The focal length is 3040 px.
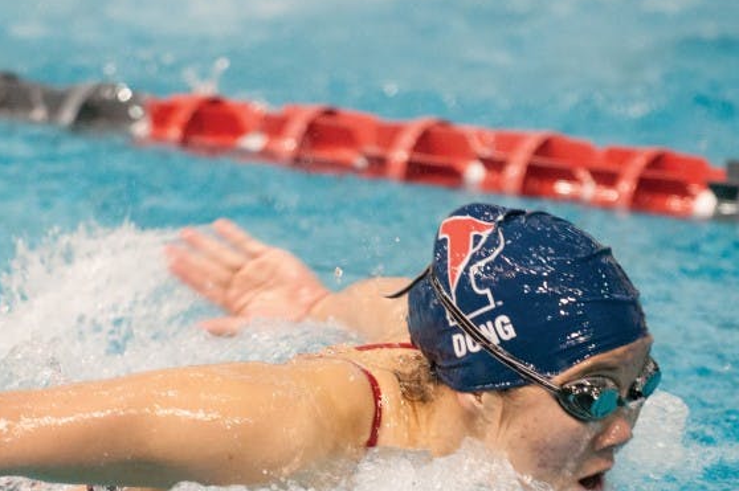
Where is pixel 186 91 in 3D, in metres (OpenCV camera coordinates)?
(-0.90, -0.75, 14.88)

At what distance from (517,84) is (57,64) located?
2.34 m

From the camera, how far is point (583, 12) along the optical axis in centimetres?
1757

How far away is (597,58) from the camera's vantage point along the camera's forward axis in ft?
52.4

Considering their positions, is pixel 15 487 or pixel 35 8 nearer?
pixel 15 487

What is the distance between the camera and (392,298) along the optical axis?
7201mm

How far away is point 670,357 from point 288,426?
3.42m

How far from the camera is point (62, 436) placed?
532 centimetres

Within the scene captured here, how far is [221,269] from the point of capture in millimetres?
8470

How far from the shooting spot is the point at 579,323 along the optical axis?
5.89 metres

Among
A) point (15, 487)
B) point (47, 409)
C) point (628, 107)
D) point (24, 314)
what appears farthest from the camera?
point (628, 107)

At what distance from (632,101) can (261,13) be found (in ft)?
11.3

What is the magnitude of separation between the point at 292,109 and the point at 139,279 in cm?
393

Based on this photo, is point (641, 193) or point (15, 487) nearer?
point (15, 487)

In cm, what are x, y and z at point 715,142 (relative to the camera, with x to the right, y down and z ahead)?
(156, -46, 1373)

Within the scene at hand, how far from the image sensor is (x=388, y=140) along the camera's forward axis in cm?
1262

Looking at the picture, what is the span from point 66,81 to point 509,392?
909 centimetres

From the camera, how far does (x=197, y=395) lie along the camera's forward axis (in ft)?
18.3

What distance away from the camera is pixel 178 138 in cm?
1296

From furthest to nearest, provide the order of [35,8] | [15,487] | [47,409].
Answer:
[35,8], [15,487], [47,409]

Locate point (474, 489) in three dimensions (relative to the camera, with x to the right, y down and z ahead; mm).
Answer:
(219, 506, 6309)

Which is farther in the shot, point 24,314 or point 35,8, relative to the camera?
point 35,8

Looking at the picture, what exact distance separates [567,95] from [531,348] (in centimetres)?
903
